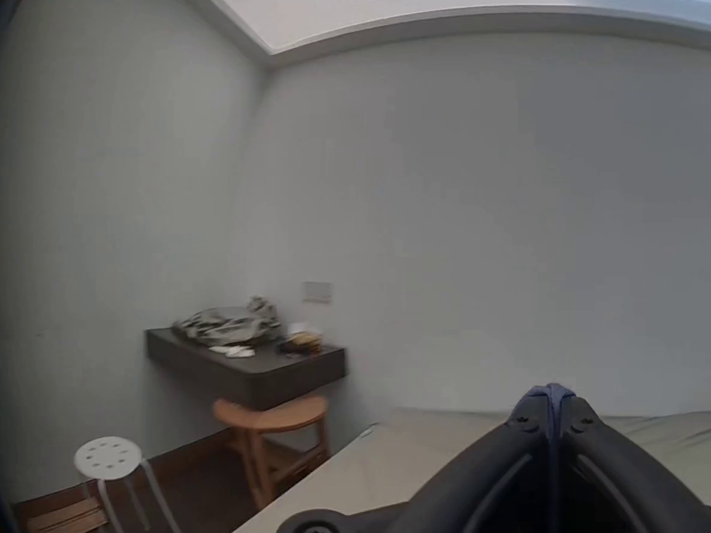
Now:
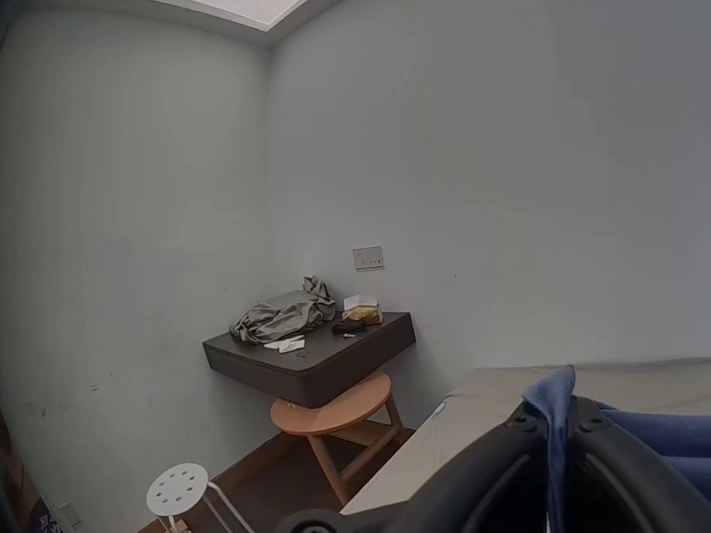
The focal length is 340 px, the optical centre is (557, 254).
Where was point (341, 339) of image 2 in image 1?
[285, 357]
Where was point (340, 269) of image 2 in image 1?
[287, 297]
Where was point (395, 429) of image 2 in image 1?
[320, 448]
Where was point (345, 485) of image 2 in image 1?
[275, 486]
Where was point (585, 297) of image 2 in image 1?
[501, 354]
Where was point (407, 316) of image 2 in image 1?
[343, 352]
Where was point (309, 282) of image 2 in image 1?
[256, 302]
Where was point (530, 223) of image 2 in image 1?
[464, 287]
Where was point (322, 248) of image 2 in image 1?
[274, 273]
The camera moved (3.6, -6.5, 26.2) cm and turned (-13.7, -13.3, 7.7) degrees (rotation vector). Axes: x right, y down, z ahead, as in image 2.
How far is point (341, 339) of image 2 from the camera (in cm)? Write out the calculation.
In image 1: (285, 357)
Lens distortion: too large to triangulate
Depth ≈ 105.6 cm
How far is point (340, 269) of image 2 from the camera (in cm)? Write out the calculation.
In image 1: (287, 297)
Lens distortion: too large to triangulate
Depth ≈ 140.9 cm
